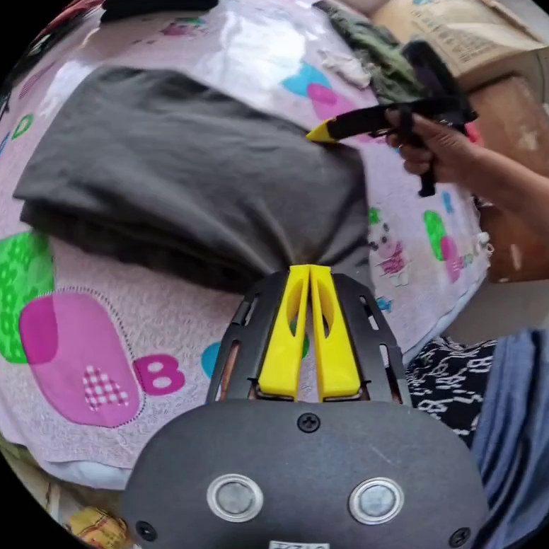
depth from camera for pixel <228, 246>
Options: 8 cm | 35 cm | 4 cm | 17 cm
17 cm

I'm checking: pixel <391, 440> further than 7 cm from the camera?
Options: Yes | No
No

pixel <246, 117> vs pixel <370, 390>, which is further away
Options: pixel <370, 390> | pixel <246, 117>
pixel <246, 117>

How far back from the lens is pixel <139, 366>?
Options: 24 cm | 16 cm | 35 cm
16 cm

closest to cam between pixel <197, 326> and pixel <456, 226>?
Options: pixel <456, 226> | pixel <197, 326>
pixel <197, 326>

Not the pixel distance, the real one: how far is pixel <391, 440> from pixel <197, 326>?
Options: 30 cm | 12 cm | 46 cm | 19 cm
19 cm

